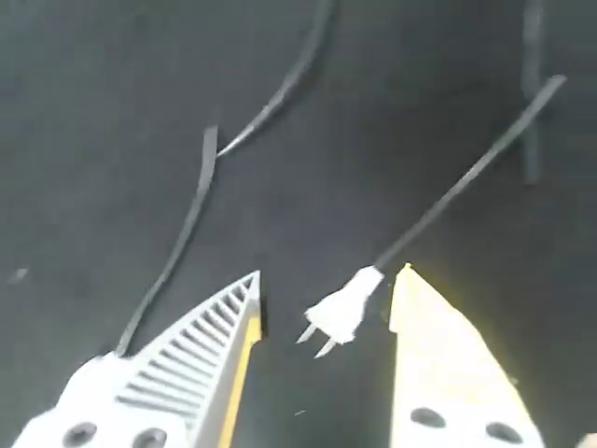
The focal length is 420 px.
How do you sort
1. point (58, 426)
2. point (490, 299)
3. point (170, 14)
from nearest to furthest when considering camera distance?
point (58, 426)
point (170, 14)
point (490, 299)

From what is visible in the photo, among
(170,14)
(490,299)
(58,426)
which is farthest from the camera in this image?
(490,299)

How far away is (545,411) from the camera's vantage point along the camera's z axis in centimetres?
24.0

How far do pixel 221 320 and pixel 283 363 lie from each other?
0.139m

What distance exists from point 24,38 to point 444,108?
0.707 feet

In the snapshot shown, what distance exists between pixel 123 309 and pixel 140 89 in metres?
0.115

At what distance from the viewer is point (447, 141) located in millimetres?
223

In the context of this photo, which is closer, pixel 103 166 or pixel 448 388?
pixel 448 388

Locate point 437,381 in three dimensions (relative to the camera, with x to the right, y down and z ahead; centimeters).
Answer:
(2.9, 3.2, 8.3)

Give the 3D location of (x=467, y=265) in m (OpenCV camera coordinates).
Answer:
(0.097, 0.025, 0.230)

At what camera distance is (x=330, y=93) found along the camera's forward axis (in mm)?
219

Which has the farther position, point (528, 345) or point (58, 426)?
point (528, 345)

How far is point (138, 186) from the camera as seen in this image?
0.722 ft

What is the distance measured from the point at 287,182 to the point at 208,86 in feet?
0.207

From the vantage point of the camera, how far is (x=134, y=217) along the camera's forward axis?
0.222 meters

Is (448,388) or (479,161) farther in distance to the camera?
(479,161)

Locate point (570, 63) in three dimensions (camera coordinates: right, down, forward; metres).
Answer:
(0.148, -0.081, 0.222)

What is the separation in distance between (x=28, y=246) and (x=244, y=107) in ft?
0.438

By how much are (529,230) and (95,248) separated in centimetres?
23.1

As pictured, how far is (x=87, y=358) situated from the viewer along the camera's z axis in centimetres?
22.9

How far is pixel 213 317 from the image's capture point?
0.106 meters

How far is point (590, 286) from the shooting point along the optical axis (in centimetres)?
23.3

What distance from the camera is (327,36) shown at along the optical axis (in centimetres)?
21.6
